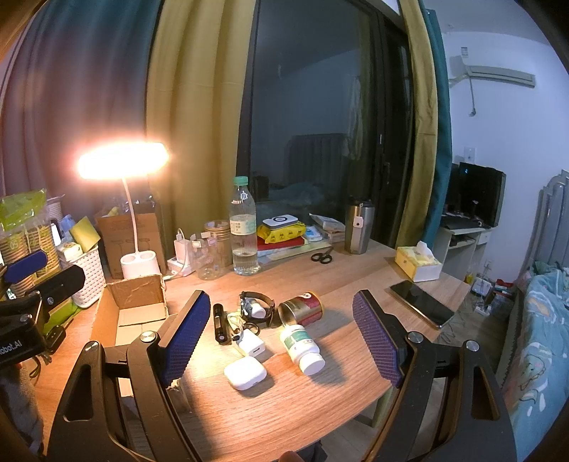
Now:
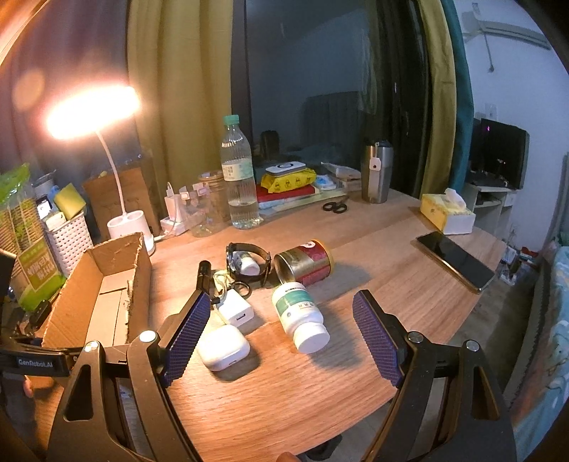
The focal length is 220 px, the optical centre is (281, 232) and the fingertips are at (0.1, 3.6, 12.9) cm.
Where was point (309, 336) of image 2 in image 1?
[311, 362]
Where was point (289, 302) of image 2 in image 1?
[295, 339]
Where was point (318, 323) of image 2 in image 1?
[316, 353]
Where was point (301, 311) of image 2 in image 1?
[305, 345]
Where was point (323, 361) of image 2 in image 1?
[320, 380]
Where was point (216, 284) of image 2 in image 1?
[231, 324]
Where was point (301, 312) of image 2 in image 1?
[305, 346]
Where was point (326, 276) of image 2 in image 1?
[318, 319]
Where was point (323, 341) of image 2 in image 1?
[320, 366]
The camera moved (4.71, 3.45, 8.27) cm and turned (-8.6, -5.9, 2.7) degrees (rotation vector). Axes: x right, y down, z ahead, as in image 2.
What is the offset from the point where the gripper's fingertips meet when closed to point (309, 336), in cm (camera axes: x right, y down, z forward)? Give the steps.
Match in image 1: (311, 362)
Lens distortion: too large to triangulate
Depth ≈ 18.2 cm
Right of the camera ≈ 2.6 cm
Down from the camera ≈ 9.4 cm
From the fingertips = (right, down, depth) − fingertips = (2.6, 9.4, 18.2) − (0.1, 3.6, 12.9) = (2.5, 5.8, 5.3) cm
Would the fingertips close on that exact spot? no
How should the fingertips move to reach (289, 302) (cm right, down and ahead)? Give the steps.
Match in image 1: (295, 339)
Lens distortion: small
Without the rotation = (295, 339) rotated by (8.6, 5.9, -2.7) degrees = (321, 300)
Shift in x = 321 − 289 = 32 px
Pixels from centre = 321 − 281 = 40 px
Depth = (focal length × move right − pixels from centre × move ahead) ÷ shift = (220 × 4.71 − 40 × 8.27) ÷ 32 = (1036.2 − 330.8) ÷ 32 = 705.4 ÷ 32 = 22.0 cm
Right of the camera ≈ 0.9 cm
Down from the camera ≈ 7.3 cm
From the fingertips = (right, down, depth) − fingertips = (0.9, 7.3, 22.0) − (0.1, 3.6, 12.9) = (0.8, 3.7, 9.1) cm
Would the fingertips close on that exact spot? no
